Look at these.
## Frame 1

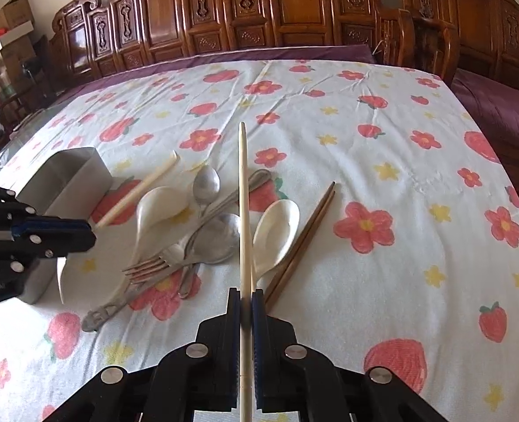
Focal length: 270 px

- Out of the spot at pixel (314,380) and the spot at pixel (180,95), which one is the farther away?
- the spot at pixel (180,95)
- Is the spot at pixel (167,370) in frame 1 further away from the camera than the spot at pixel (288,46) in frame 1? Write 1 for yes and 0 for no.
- 0
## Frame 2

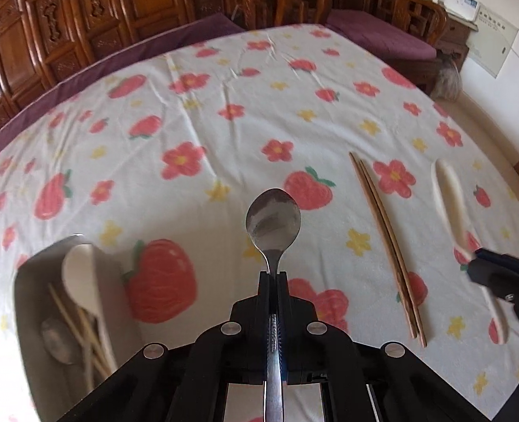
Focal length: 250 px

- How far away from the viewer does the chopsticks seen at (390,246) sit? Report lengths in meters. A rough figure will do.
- 0.21 metres
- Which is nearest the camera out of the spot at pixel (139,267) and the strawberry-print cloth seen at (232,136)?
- the spot at pixel (139,267)
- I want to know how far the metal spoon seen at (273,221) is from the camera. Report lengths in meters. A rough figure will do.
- 0.14 metres
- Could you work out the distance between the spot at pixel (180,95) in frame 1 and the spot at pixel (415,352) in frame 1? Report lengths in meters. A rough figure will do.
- 0.55 metres
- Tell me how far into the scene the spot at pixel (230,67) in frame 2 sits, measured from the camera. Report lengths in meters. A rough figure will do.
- 0.38 metres
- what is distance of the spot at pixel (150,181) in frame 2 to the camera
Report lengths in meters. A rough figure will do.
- 0.26 metres
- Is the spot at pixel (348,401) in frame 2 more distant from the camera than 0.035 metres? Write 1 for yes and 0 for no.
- 1
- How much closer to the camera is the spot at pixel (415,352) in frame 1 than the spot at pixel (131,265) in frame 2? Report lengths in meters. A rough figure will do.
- 0.06 metres
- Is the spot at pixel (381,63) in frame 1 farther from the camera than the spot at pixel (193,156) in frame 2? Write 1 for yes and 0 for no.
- 1
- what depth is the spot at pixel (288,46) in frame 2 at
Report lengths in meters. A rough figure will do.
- 0.43 metres
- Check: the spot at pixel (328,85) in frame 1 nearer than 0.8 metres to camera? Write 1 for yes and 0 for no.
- 1
